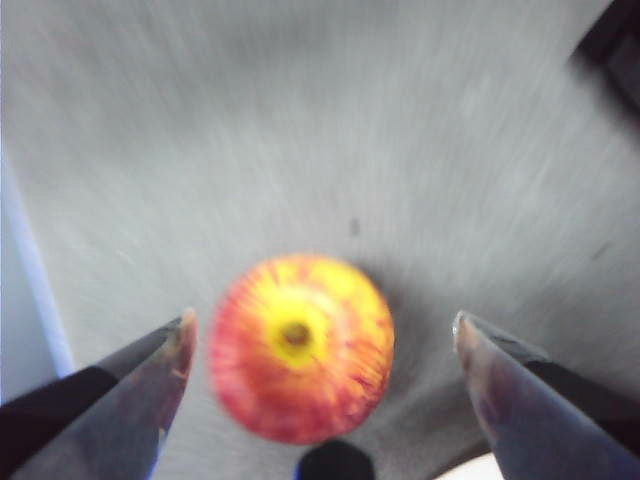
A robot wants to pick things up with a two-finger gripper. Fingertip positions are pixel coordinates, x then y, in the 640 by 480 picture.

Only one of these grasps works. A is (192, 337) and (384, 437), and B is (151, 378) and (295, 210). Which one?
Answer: A

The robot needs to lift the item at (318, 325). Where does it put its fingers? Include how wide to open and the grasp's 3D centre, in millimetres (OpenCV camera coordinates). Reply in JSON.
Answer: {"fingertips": [[237, 445], [365, 255]], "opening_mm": 90, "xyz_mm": [-9, 43, 182]}

